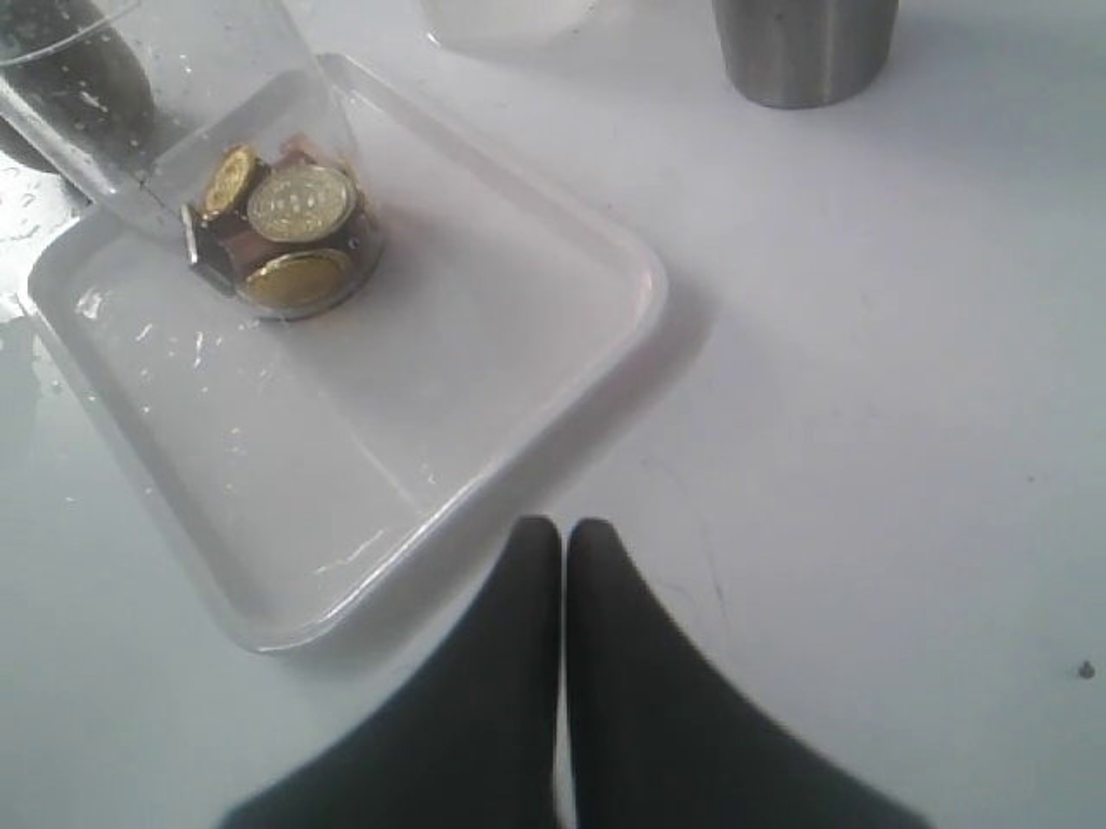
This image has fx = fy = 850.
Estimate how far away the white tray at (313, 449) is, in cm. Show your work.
Physical size ≈ 18.6 cm
Edge pixels: (132, 472), (559, 190)
Size in pixels = √((559 - 132)² + (472 - 190)²) = 512 px
Distance = focal length · physical size / size in pixels = 850 · 18.6 / 512 = 30.9 cm
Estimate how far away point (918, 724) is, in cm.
20.9
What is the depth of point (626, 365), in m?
0.283
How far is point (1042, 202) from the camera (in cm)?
27.6
